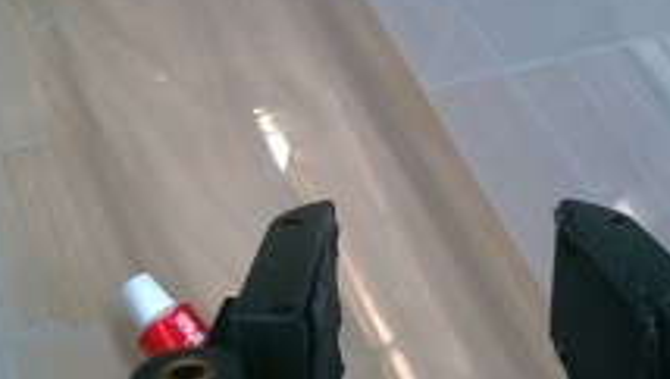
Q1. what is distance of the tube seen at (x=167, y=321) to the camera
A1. It's roughly 22.5 cm from the lens.

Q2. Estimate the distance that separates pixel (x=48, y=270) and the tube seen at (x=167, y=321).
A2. Roughly 5.7 cm.

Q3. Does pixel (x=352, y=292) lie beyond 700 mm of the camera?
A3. No

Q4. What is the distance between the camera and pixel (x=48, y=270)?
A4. That's 25.2 cm.

